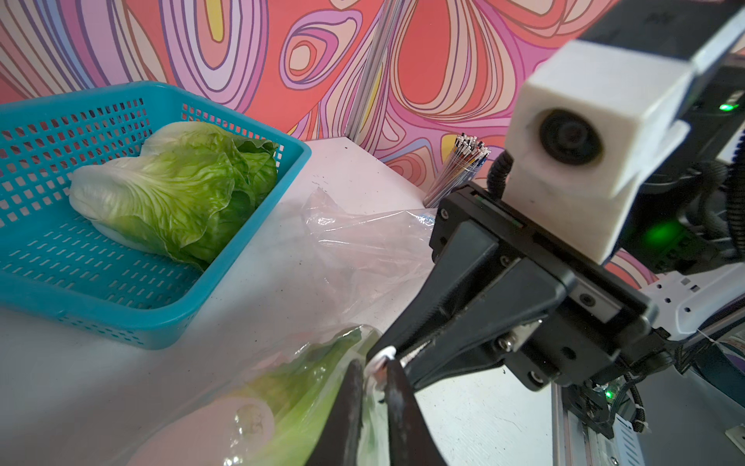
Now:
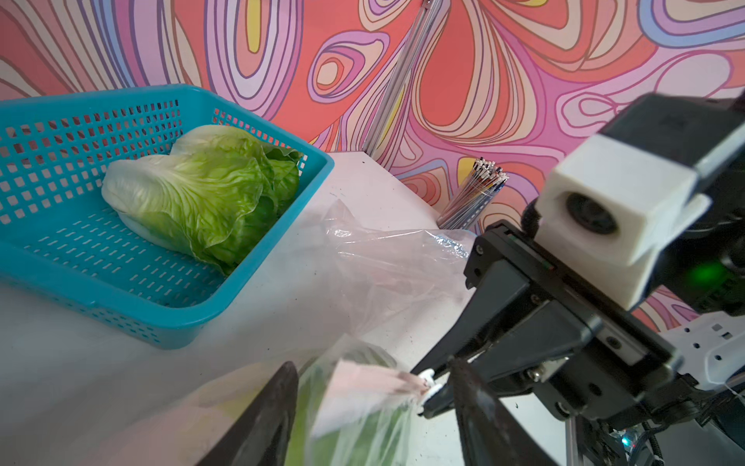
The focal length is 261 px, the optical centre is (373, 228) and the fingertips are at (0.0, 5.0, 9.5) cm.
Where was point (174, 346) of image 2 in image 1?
[160, 346]
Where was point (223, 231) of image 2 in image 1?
[197, 229]
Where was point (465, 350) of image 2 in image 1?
[430, 323]
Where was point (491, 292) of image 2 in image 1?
[456, 257]
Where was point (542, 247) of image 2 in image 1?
[510, 206]
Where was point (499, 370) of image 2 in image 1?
[468, 340]
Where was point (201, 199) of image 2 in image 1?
[172, 199]
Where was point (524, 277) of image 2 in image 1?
[492, 236]
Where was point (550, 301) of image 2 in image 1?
[521, 259]
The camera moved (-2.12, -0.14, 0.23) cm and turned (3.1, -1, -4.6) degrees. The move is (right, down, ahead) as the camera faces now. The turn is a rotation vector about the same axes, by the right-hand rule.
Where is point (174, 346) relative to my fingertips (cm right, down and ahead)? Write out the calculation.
In image 1: (160, 346)
Lens distortion: small
Without the rotation = (160, 346) rotated by (-3.1, 1, 4.6) degrees = (153, 344)
Shift in x = 153 - 174 = -21 px
Pixels from centre = 153 - 373 = -220 px
Depth = (focal length * move right - pixels from centre * move ahead) / shift = (261 * (-2.12) - (-220) * 0.23) / (-21) = (-553.32 - (-50.6)) / (-21) = -502.72 / (-21) = 23.9 cm
Right of the camera: about -18.3 cm
Down from the camera: about 10.1 cm
From the fingertips = (right, down, depth) - fingertips = (-18.3, 10.1, 23.9) - (0.0, 5.0, 9.5) = (-18.3, 5.1, 14.4) cm
Between the fingers? no
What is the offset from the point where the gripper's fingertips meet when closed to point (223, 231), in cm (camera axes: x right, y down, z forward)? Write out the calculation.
In image 1: (197, 229)
Lens distortion: small
Without the rotation = (197, 229) rotated by (-3.1, 1, 4.6) degrees = (203, 229)
Shift in x = 203 - 223 = -20 px
Pixels from centre = 203 - 373 = -170 px
Depth = (focal length * move right - pixels from centre * move ahead) / shift = (261 * (-2.12) - (-170) * 0.23) / (-20) = (-553.32 - (-39.1)) / (-20) = -514.22 / (-20) = 25.7 cm
Right of the camera = (x - centre x) * depth / focal length = (223 - 373) * 25.7 / 261 = -14.8 cm
Down from the camera = (y - centre y) * depth / focal length = (231 - 228) * 25.7 / 261 = 0.3 cm
From the fingertips = (right, down, depth) - fingertips = (-14.8, 0.3, 25.7) - (0.0, 5.0, 9.5) = (-14.8, -4.7, 16.2) cm
Between the fingers? no
